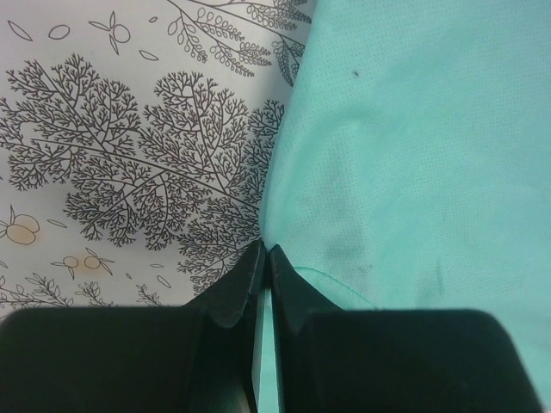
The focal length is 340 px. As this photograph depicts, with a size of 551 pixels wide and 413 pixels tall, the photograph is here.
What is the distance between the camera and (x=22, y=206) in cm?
13.7

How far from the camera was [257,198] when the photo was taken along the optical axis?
15.1 centimetres

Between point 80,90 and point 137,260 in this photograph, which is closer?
point 80,90

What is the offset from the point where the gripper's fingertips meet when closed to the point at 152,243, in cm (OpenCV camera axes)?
(-5.1, -0.2, 0.4)

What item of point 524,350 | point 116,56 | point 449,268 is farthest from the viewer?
point 524,350

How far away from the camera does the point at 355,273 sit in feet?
0.557

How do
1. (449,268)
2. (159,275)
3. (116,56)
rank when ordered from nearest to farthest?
(116,56) < (159,275) < (449,268)

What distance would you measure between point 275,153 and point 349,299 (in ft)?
0.293

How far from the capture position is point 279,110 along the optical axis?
0.136m

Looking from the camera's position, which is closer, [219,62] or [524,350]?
[219,62]

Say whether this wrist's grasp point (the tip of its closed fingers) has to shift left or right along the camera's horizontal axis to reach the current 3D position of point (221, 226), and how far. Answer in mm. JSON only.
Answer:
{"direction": "left", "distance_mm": 20}

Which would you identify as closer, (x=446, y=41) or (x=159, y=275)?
(x=446, y=41)

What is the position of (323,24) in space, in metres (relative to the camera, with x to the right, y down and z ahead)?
(0.020, -0.068, 0.123)

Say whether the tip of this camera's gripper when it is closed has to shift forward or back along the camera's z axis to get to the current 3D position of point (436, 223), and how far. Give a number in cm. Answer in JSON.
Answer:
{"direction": "forward", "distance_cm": 2.3}

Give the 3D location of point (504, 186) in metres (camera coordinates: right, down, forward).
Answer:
(0.119, -0.012, 0.169)

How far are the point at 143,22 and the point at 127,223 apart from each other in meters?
0.079

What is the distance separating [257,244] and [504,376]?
0.112m

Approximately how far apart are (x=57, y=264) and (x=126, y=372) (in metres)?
0.147

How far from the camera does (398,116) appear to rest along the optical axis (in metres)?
0.144

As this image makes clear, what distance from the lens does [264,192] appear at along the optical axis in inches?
5.74

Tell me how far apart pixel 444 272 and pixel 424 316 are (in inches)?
6.95

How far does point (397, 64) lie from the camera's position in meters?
0.132

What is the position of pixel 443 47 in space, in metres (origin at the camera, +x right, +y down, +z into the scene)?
(0.070, -0.065, 0.134)

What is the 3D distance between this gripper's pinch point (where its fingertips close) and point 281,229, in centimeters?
1.2

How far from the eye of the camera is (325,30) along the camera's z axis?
0.124 meters

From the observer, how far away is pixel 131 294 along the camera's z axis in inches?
6.43

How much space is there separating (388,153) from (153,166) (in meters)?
0.101
